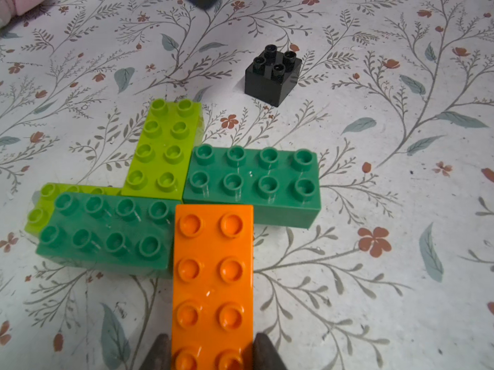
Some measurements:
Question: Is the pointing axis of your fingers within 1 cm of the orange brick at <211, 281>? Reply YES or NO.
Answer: NO

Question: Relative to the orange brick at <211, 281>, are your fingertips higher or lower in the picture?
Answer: lower

